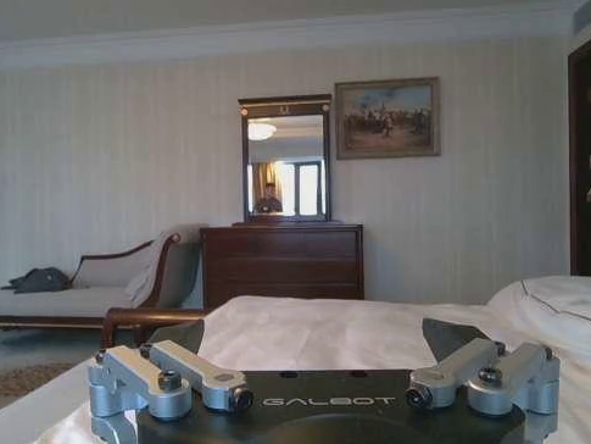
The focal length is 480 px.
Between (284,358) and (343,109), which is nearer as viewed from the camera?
(284,358)

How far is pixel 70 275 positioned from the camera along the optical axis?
3.850 meters

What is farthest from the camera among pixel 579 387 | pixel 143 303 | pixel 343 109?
pixel 343 109

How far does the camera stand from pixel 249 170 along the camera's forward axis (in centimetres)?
366.5

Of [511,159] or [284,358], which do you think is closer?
[284,358]

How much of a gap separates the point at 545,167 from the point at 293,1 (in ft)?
6.979

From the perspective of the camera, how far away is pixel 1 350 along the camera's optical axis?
10.638ft

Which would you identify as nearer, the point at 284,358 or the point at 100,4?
the point at 284,358

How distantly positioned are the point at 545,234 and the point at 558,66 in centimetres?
120.5

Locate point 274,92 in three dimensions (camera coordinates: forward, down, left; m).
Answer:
(3.654, -0.992, 0.159)

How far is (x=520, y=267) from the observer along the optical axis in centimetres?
346.5

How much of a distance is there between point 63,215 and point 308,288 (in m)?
2.124

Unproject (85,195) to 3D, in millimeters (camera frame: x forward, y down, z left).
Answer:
(3831, -213, 1688)

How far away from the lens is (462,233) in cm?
351.6

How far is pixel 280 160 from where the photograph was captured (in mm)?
3649

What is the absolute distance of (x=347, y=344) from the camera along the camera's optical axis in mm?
1223

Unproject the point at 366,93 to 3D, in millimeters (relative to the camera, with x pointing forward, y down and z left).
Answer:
(3574, -959, -525)

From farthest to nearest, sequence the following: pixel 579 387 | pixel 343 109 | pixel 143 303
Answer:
1. pixel 343 109
2. pixel 143 303
3. pixel 579 387

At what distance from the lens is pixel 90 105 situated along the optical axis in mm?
3810

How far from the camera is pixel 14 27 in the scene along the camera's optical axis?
3.497 meters

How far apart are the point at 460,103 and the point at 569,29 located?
0.888 metres

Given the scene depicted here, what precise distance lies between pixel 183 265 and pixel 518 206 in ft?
7.922

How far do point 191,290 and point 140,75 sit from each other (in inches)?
68.78
